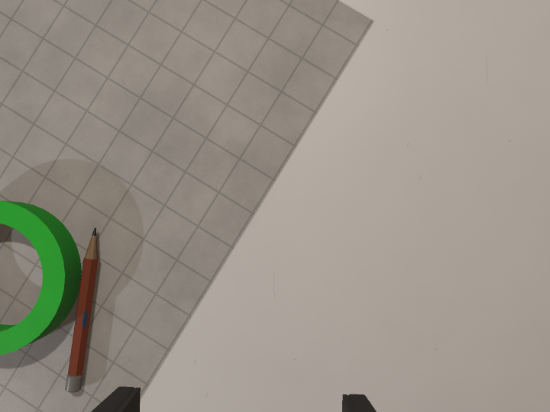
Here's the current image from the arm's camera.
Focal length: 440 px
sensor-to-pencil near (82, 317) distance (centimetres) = 31.0
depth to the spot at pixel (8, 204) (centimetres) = 30.0
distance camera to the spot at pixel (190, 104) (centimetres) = 32.3
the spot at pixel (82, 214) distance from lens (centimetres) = 32.3
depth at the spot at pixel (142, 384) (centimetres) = 31.7
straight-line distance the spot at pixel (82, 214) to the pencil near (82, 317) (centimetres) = 7.5
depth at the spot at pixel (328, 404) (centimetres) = 31.3
